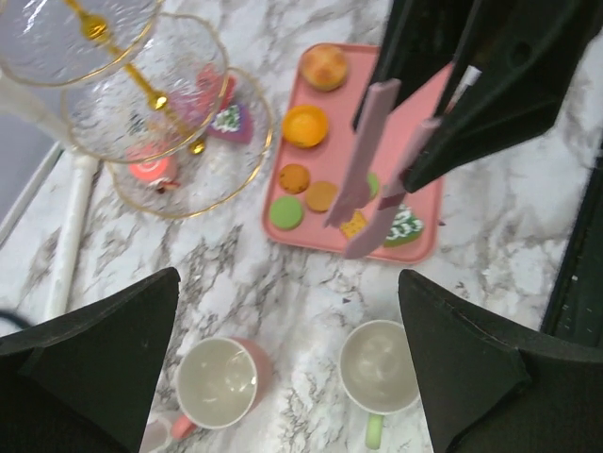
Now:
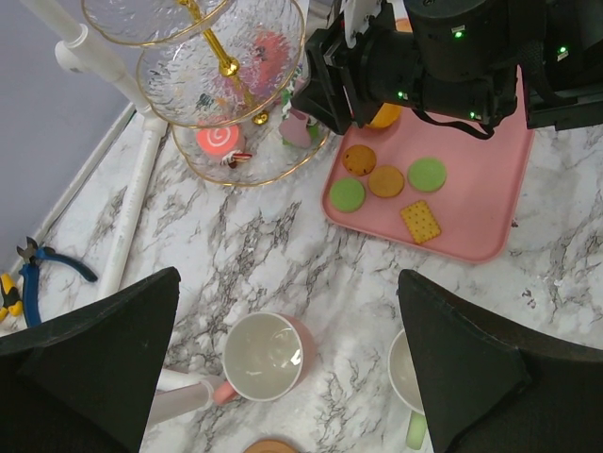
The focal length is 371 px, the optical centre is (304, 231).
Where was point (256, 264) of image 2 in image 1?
[204, 291]
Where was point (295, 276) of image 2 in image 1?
[244, 298]
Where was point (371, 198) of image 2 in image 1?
[310, 213]
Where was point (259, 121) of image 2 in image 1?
[195, 150]
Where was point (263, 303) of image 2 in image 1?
[215, 329]
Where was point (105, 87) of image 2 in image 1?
[26, 128]
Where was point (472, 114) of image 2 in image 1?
moved
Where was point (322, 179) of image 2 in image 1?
[261, 200]
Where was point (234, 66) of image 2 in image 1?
[162, 99]
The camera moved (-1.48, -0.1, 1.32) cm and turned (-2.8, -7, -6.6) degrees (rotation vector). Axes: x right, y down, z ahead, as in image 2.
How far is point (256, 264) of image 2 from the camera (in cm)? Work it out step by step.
In image 1: (204, 291)
Lens distortion: small
Corrected for the turn = (204, 291) rotated by (2.8, 7, 6.6) degrees = (247, 262)
Parallax in x = 247 - 256 = -9 px, too small to triangulate
Depth by eye ≈ 48.4 cm
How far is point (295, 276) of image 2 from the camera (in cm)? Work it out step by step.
In image 1: (244, 298)
Lens distortion: small
Corrected for the turn = (244, 298) rotated by (2.8, 7, 6.6) degrees = (284, 274)
Parallax in x = 284 - 295 = -11 px
Pixels from centre = 284 - 304 = -20 px
Depth = (focal length · move right - pixels from centre · move ahead) / parallax = (371 · (-1.48) - (-20) · 1.32) / (-11) = (-549.08 - (-26.4)) / (-11) = -522.68 / (-11) = 47.5 cm
